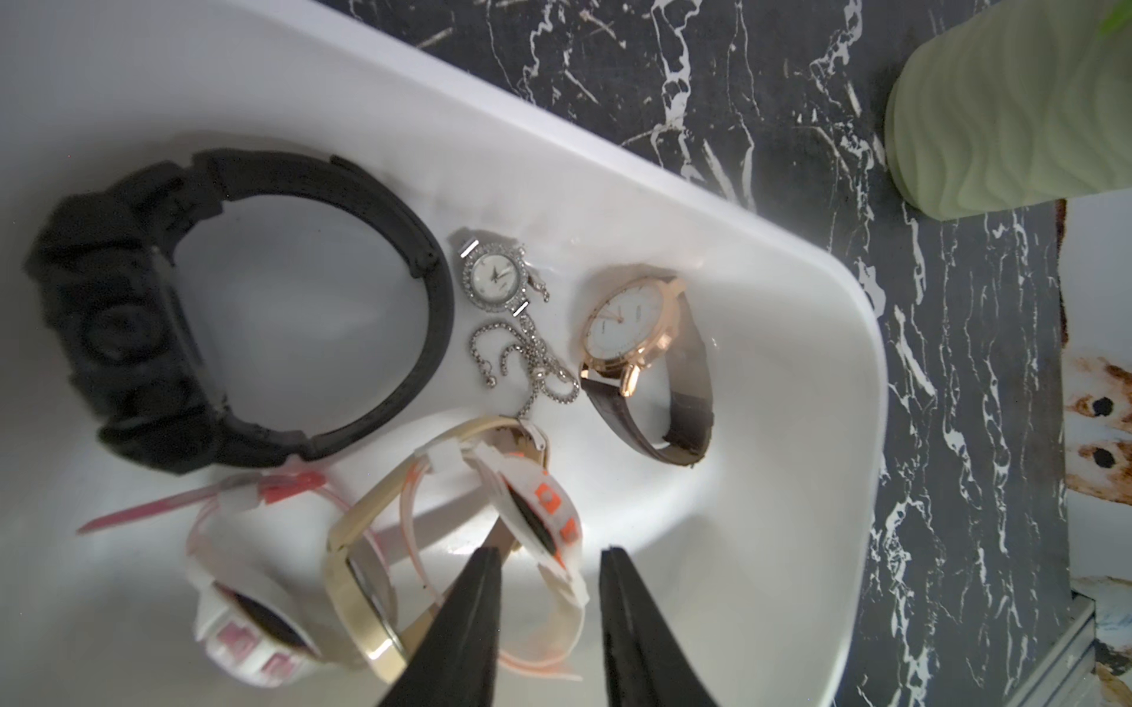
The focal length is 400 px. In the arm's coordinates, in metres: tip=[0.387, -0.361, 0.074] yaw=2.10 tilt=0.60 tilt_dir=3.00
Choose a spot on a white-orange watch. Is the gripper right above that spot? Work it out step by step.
White-orange watch: pixel (538, 507)
Going straight down, the gripper lands at: (532, 538)
Offset right in the image ≈ 0.002 m
Offset up in the image ≈ 0.008 m
Image right, in the arm's axes = (cos(yaw), sin(yaw)) = (cos(2.10), sin(2.10)) = (-0.505, 0.863)
Image up, in the arm's axes = (-sin(yaw), cos(yaw)) = (-0.863, -0.505)
Move = offset right × image right + offset up × image up = 0.002 × (-0.505, 0.863) + 0.008 × (-0.863, -0.505) = (-0.008, -0.002) m
New position = tip + move = (0.387, -0.361) + (-0.008, -0.002) = (0.379, -0.363) m
Length of the move = √((-0.008)² + (-0.002)²) = 0.008 m
Lined up (within 0.02 m)? 0.008 < 0.02, so yes
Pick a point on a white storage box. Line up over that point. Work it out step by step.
White storage box: pixel (796, 256)
Going straight down, the gripper lands at: (532, 538)
Offset right in the image ≈ 0.076 m
Offset up in the image ≈ 0.075 m
Image right, in the arm's axes = (cos(yaw), sin(yaw)) = (cos(2.10), sin(2.10)) = (-0.505, 0.863)
Image up, in the arm's axes = (-sin(yaw), cos(yaw)) = (-0.863, -0.505)
Move = offset right × image right + offset up × image up = 0.076 × (-0.505, 0.863) + 0.075 × (-0.863, -0.505) = (-0.103, 0.028) m
New position = tip + move = (0.387, -0.361) + (-0.103, 0.028) = (0.284, -0.333) m
Length of the move = √((-0.103)² + 0.028²) = 0.107 m
Lined up before the move (within 0.02 m)? 0.107 ≥ 0.02, so no
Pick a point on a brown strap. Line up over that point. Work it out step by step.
Brown strap: pixel (693, 418)
Going straight down, the gripper lands at: (532, 538)
Offset right in the image ≈ 0.083 m
Offset up in the image ≈ 0.021 m
Image right, in the arm's axes = (cos(yaw), sin(yaw)) = (cos(2.10), sin(2.10)) = (-0.505, 0.863)
Image up, in the arm's axes = (-sin(yaw), cos(yaw)) = (-0.863, -0.505)
Move = offset right × image right + offset up × image up = 0.083 × (-0.505, 0.863) + 0.021 × (-0.863, -0.505) = (-0.060, 0.061) m
New position = tip + move = (0.387, -0.361) + (-0.060, 0.061) = (0.327, -0.300) m
Length of the move = √((-0.060)² + 0.061²) = 0.086 m
Lined up before the move (within 0.02 m)? 0.086 ≥ 0.02, so no
